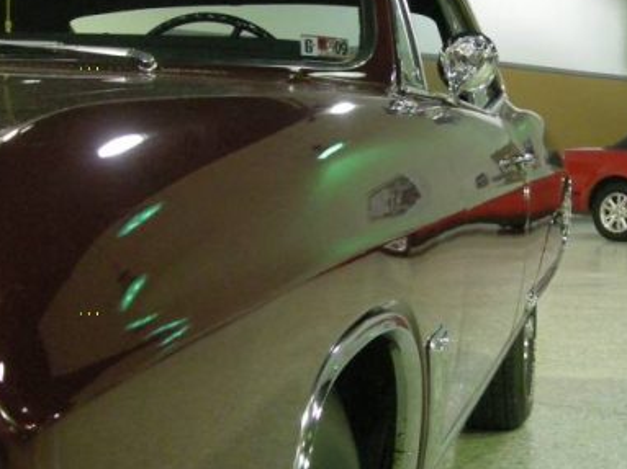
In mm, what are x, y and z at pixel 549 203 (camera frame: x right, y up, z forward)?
(659, 87, 2868)

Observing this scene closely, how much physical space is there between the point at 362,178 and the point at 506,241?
0.96 m

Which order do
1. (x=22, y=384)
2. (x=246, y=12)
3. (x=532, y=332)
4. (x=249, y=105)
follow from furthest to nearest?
(x=532, y=332) → (x=246, y=12) → (x=249, y=105) → (x=22, y=384)

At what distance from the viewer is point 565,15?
472 inches

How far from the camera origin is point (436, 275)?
147 cm

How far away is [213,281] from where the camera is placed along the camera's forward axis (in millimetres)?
831

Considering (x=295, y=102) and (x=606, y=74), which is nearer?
(x=295, y=102)

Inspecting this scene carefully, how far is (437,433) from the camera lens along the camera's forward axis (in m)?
1.62

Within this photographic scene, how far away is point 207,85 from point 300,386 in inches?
20.4

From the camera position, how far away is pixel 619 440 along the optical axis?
9.78 ft

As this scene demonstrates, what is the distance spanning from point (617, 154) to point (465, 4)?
22.8 feet

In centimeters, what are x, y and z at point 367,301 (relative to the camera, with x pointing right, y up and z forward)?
(6, -7, 114)

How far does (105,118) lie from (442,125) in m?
0.83

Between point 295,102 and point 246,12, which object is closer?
point 295,102

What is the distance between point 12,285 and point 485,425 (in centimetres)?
255

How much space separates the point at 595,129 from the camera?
40.5 ft

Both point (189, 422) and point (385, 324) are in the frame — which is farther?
point (385, 324)

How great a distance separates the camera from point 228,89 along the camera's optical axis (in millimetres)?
1292

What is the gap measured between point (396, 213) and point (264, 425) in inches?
18.6

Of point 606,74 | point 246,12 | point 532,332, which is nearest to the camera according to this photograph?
point 246,12

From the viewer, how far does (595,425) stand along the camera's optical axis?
315 centimetres

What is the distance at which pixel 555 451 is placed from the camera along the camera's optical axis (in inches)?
114

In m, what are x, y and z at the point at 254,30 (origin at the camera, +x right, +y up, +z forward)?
(-0.11, 0.38, 1.95)
